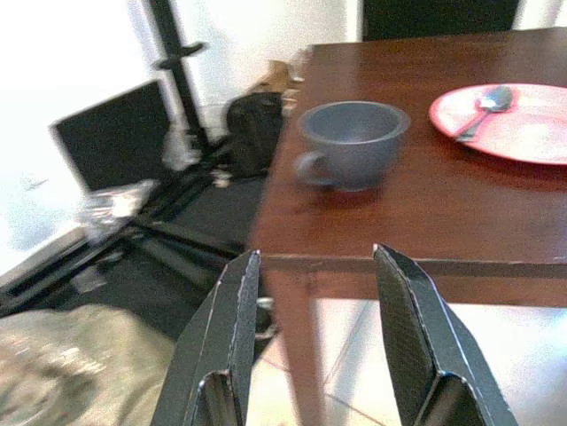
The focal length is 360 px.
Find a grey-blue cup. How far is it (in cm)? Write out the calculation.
Location: (345, 164)
Edges: (307, 141), (397, 150)
Size in pixels = √((397 - 307)² + (150 - 141)²) = 90 px
Real size ≈ 8.5 cm
Distance = focal length · real size / size in pixels = 360 · 8.5 / 90 = 34.0 cm
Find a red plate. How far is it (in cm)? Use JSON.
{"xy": [502, 132], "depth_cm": 43.0}
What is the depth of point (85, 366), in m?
0.553
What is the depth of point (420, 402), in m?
0.072
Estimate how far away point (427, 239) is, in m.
0.316
